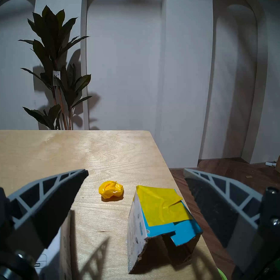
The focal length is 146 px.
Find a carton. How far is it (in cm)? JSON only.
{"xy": [52, 250], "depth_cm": 9.2}
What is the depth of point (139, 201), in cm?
12.9
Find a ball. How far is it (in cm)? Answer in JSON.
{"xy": [111, 190], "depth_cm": 20.2}
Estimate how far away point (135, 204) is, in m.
0.14
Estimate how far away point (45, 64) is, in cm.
107.3
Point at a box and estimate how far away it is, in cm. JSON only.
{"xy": [160, 211], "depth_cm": 11.8}
